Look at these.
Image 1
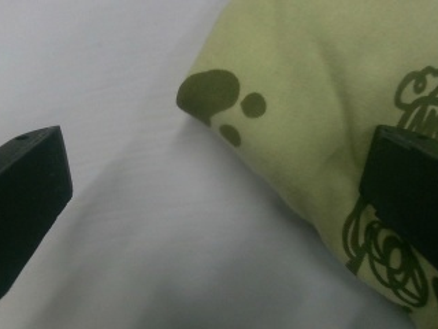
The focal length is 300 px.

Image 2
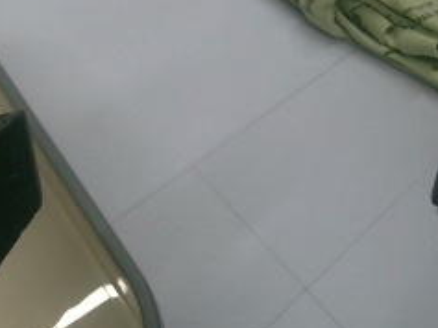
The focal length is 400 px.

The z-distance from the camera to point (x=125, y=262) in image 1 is 104mm.
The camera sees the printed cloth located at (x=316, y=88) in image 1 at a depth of 86mm.
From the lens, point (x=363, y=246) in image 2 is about 220mm away.
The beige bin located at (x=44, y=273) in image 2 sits 200mm from the camera.
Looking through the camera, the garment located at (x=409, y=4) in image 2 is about 267mm away.
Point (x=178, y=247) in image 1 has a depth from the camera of 106mm.
